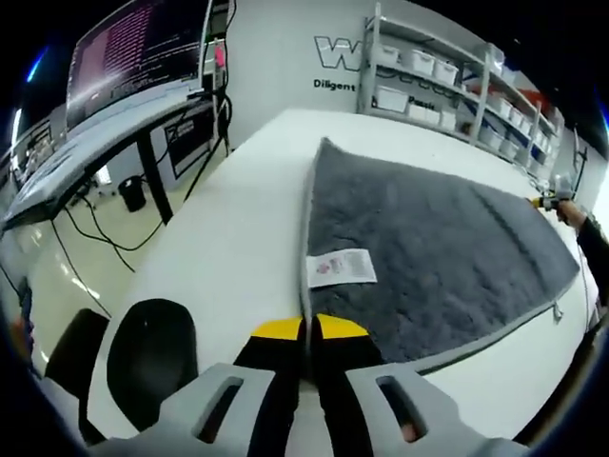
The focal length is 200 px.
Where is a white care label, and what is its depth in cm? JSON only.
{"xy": [347, 266], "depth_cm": 15.3}
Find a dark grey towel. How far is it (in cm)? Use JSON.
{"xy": [470, 262], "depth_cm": 16.1}
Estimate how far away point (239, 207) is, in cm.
21.9
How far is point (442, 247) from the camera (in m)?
0.18
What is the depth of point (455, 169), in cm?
39.1
